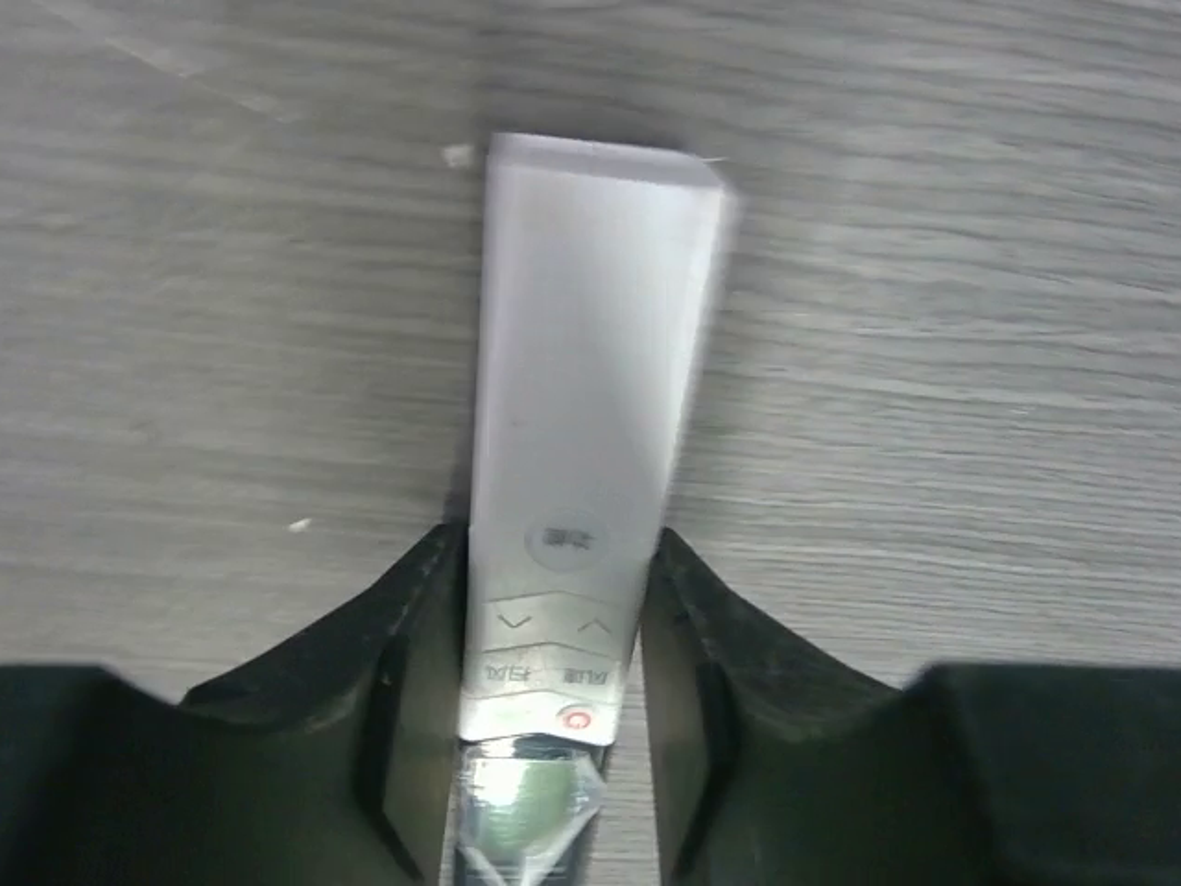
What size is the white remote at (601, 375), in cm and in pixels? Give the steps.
Physical size ≈ 9.7 cm
Edge pixels: (583, 741), (613, 147)
Size in pixels = √((613 − 583)² + (741 − 147)²) = 595 px
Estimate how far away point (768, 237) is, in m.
0.124
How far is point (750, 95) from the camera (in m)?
0.114
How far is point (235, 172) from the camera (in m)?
0.115
